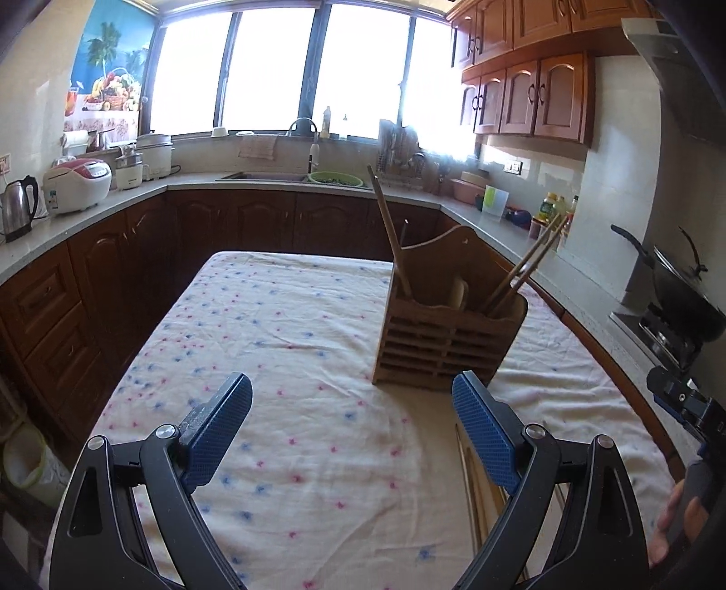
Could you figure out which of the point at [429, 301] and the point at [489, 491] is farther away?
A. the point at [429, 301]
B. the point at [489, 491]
A
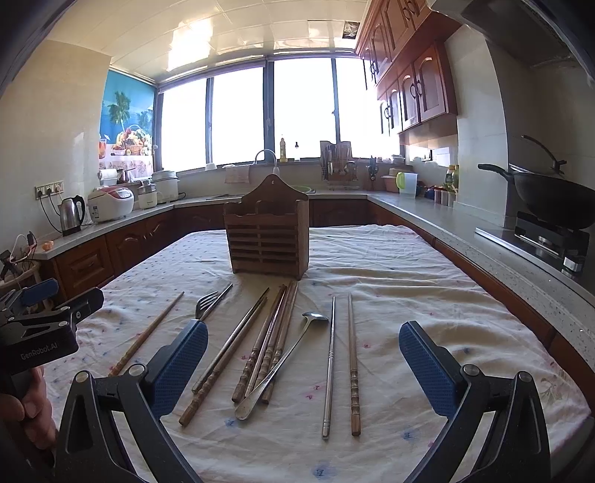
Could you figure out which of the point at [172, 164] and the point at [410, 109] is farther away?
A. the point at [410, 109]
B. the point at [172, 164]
B
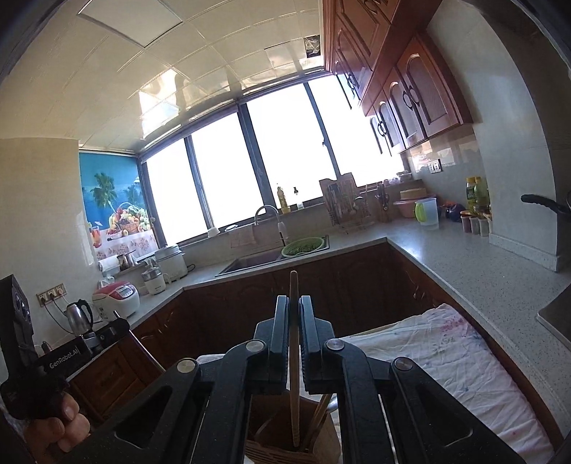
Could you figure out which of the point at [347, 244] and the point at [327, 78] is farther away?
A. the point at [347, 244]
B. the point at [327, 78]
B
